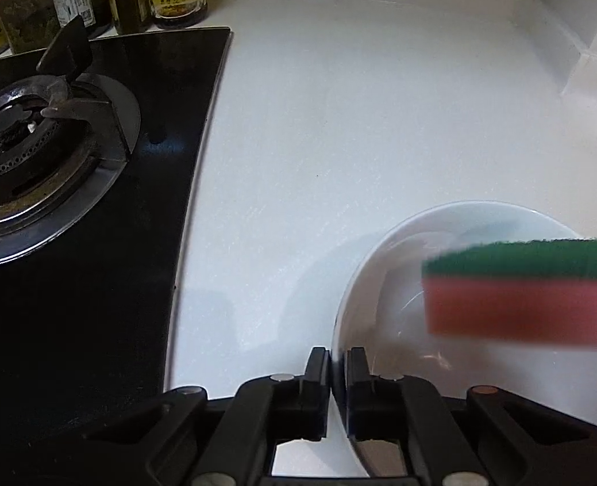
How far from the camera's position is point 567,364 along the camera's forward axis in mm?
191

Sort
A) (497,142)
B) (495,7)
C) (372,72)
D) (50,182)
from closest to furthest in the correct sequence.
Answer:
(50,182)
(497,142)
(372,72)
(495,7)

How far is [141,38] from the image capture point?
394 mm

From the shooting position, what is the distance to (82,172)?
27.7 centimetres

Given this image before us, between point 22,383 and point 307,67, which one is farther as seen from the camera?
point 307,67

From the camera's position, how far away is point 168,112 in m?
0.33

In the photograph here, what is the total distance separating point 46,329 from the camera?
226 millimetres

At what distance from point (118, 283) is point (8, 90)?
0.22 meters

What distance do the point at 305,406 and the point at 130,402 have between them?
0.488 feet

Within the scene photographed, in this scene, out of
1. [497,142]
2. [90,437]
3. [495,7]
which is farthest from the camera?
[495,7]

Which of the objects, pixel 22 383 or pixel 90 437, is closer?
pixel 90 437

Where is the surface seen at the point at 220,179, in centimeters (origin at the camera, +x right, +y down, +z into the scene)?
(-5.5, -4.5, 29.7)

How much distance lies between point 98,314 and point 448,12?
1.627 feet

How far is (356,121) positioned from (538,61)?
0.27 metres

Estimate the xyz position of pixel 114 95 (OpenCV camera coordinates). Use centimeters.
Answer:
(-16.3, -12.8, 33.5)

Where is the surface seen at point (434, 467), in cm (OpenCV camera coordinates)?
(2.1, 3.7, 6.1)

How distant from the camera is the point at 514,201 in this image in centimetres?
29.5

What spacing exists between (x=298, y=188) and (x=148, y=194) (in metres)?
0.10

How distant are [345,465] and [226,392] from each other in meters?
0.07

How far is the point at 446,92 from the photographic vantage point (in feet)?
1.19

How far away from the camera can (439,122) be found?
338 millimetres

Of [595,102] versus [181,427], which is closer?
[181,427]

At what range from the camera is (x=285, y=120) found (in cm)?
33.1
